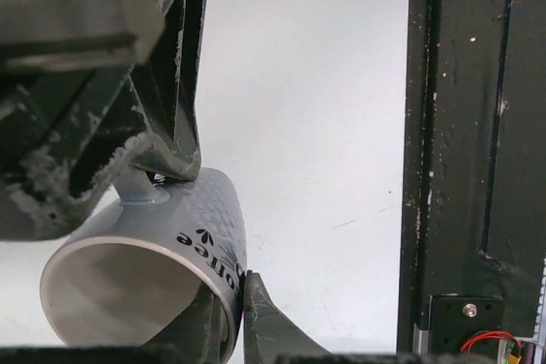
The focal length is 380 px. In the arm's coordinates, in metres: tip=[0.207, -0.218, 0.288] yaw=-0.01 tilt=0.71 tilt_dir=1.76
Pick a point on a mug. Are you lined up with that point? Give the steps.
Mug: pixel (136, 263)
Where the gripper would land if lowered vertically: (278, 203)
Offset right in the image ≈ -0.047 m
Offset up in the image ≈ 0.003 m
Image right, in the arm's axes = (cos(yaw), sin(yaw)) = (cos(-0.01), sin(-0.01)) = (1.000, -0.010)
Image up, in the arm's axes = (-sin(yaw), cos(yaw)) = (0.010, 1.000)
Move = offset right * image right + offset up * image up = -0.047 * (1.000, -0.010) + 0.003 * (0.010, 1.000) = (-0.047, 0.003) m
New position = tip + move = (0.207, -0.218) + (-0.047, 0.003) = (0.160, -0.215) m
Distance to move = sqrt((-0.047)^2 + 0.003^2) = 0.047 m
Lined up (within 0.02 m)? 0.047 >= 0.02, so no
